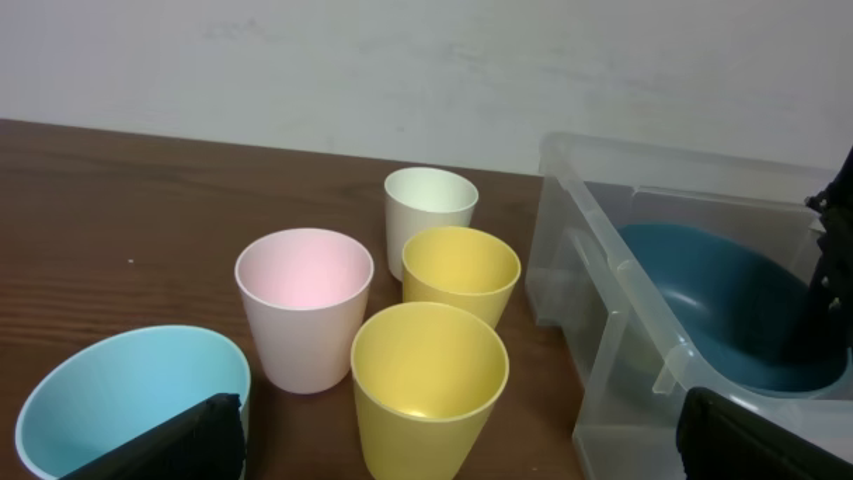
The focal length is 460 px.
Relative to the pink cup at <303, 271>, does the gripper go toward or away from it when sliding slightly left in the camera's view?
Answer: toward
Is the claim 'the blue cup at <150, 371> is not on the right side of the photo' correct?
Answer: yes
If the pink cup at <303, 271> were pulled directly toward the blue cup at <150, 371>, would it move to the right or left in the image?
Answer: left
